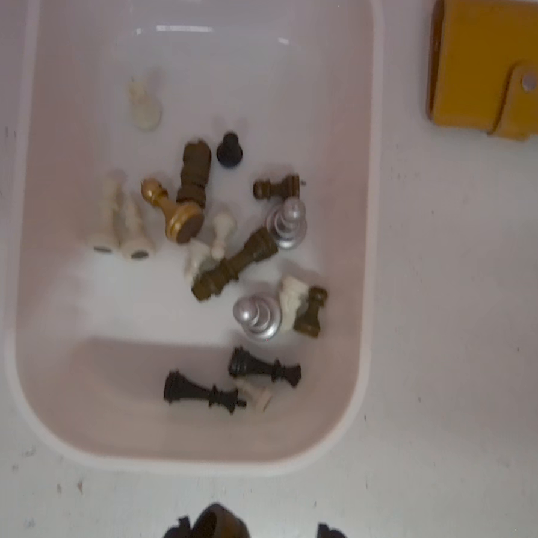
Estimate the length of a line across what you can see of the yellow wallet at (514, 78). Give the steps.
Real span ≈ 7.9 cm
Opposite edges: (506, 138), (525, 2)
Span in pixels = √((525 − 506)² + (138 − 2)²) = 137 px
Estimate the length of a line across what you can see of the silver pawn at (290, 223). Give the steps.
Real span ≈ 2.4 cm
Opposite edges: (278, 204), (301, 241)
Span in pixels = √((301 − 278)² + (241 − 204)²) = 44 px
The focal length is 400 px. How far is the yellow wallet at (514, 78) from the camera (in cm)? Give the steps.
Depth = focal length × real span / span in pixels = 400 × 7.9 / 137 = 23.1 cm
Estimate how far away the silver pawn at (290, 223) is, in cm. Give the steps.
Depth = focal length × real span / span in pixels = 400 × 2.4 / 44 = 21.8 cm
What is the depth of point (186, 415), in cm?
24.3
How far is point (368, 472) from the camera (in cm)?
24.8
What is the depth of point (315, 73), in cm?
25.1
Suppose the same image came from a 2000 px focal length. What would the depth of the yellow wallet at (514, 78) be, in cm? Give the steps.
Depth = focal length × real span / span in pixels = 2000 × 7.9 / 137 = 115.3 cm
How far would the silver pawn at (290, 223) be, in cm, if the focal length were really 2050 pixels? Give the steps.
Depth = focal length × real span / span in pixels = 2050 × 2.4 / 44 = 111.8 cm
